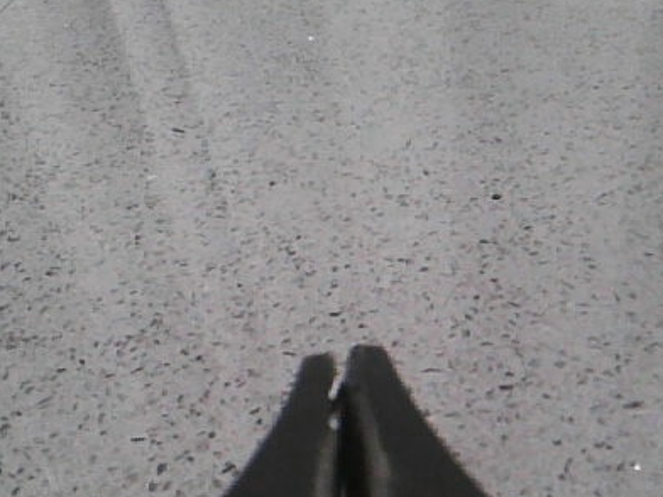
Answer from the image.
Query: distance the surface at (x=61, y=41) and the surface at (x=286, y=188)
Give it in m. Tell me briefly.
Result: 0.187 meters
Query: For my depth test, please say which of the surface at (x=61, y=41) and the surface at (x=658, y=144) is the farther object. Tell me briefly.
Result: The surface at (x=61, y=41), it's more distant.
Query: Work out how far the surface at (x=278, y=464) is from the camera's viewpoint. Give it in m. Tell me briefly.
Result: The depth is 0.085 meters.
